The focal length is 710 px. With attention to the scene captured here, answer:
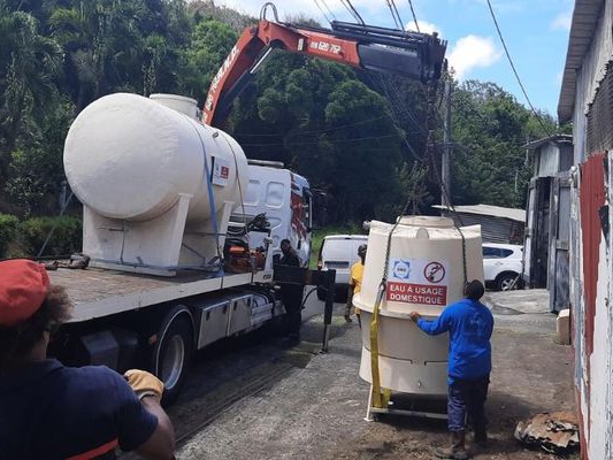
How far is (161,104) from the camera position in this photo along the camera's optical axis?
8.59 m

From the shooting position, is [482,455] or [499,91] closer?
[482,455]

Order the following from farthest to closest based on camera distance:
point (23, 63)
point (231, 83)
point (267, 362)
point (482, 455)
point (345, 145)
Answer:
point (345, 145) → point (23, 63) → point (231, 83) → point (267, 362) → point (482, 455)

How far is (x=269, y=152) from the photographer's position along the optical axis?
34069mm

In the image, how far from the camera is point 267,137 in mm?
33786

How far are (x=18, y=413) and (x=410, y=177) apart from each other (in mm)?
35808

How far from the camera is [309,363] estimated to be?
958 centimetres

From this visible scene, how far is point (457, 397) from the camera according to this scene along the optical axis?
20.7 ft

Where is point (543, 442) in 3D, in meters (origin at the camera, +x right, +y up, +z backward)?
(2.09, -1.87, -6.31)

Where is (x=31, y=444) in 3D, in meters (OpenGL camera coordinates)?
(-0.78, -0.61, -1.99)

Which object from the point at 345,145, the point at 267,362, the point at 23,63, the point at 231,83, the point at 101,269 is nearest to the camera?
the point at 101,269

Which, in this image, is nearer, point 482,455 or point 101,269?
point 482,455

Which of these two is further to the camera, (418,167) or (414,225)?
(418,167)

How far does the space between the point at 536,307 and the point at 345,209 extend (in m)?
20.8

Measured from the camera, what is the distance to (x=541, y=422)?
6.70m

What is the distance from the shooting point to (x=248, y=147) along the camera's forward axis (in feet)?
111

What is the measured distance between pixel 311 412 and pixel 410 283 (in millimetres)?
1683

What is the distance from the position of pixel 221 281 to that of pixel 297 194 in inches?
192

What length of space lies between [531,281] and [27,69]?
1435cm

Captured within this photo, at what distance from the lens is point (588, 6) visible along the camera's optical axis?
8.79 meters

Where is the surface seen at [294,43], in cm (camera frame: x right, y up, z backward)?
(-21, 343, -1305)

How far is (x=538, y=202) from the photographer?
17.0 meters

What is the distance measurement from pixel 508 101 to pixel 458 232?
146 ft
